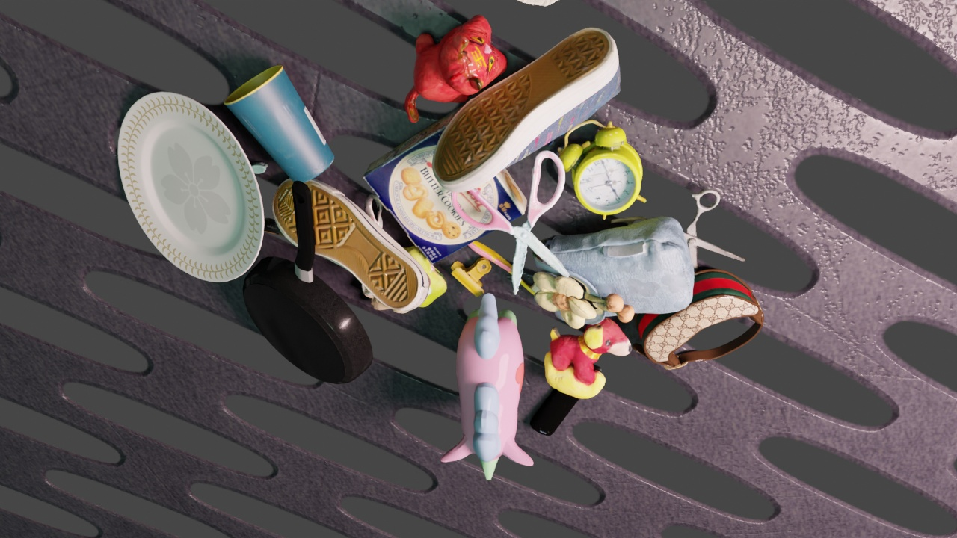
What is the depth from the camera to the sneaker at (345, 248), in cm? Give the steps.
Opposite edges: (277, 190), (428, 294)
True size parallel to the image plane: about 23.1 cm
Size in the image = sqrt((428 - 277)^2 + (294 - 190)^2) = 183 px
Focal length: about 690 px
Depth = focal length * true size / size in the image = 690 * 23.1 / 183 = 87.1 cm
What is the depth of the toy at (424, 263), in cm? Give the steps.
Opposite edges: (375, 309), (429, 260)
True size parallel to the image plane: about 9.8 cm
Size in the image = sqrt((429 - 375)^2 + (309 - 260)^2) = 73 px
Depth = focal length * true size / size in the image = 690 * 9.8 / 73 = 92.6 cm
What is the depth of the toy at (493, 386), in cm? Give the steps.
Opposite edges: (510, 311), (487, 480)
True size parallel to the image plane: about 22.8 cm
Size in the image = sqrt((510 - 487)^2 + (480 - 311)^2) = 171 px
Depth = focal length * true size / size in the image = 690 * 22.8 / 171 = 92.0 cm
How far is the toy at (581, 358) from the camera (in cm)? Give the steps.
Opposite edges: (546, 353), (629, 353)
True size parallel to the image plane: about 11.5 cm
Size in the image = 629 - 546 = 83 px
Depth = focal length * true size / size in the image = 690 * 11.5 / 83 = 95.6 cm
